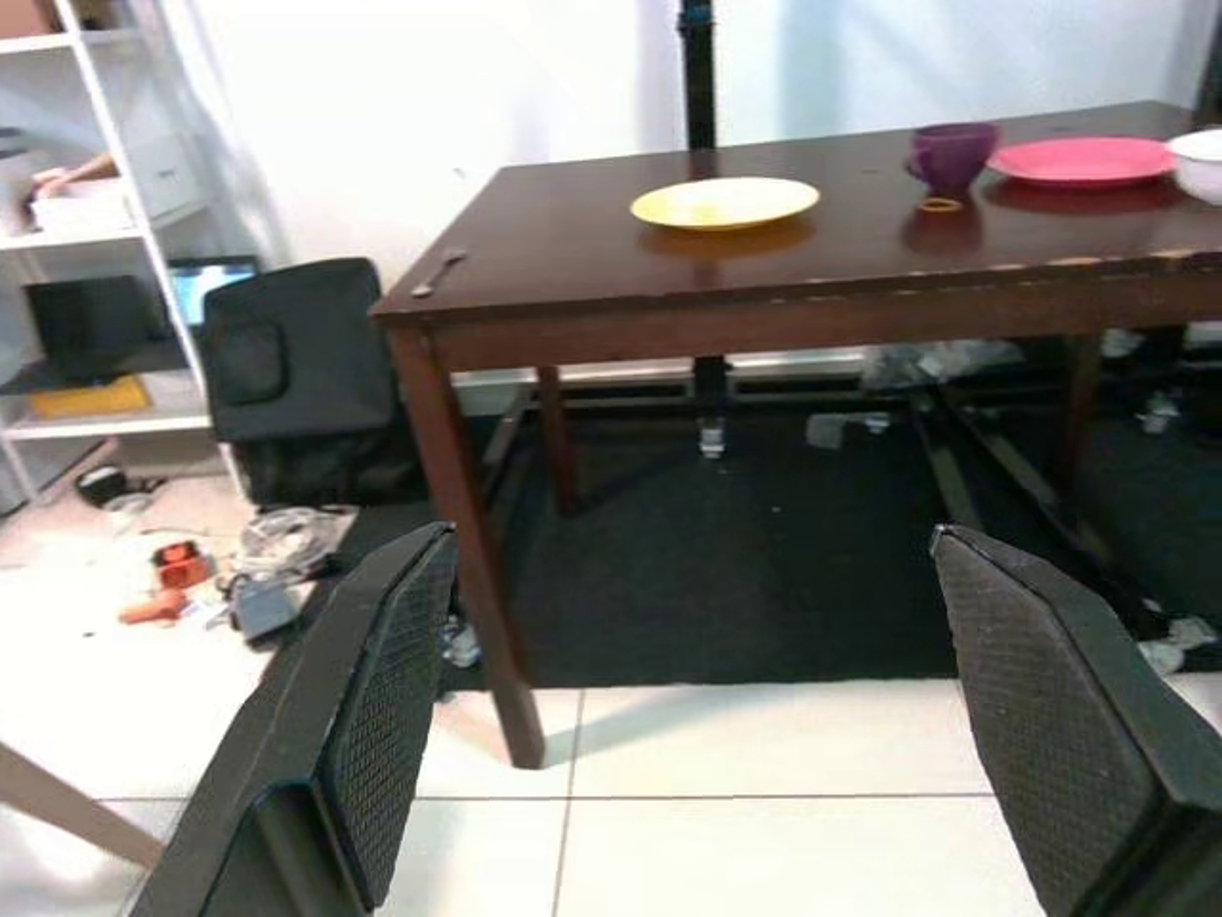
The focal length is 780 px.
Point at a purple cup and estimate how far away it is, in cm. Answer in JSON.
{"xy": [949, 153], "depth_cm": 78.6}
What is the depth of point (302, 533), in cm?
144.5
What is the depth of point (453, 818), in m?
0.922
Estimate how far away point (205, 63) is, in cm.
145.6
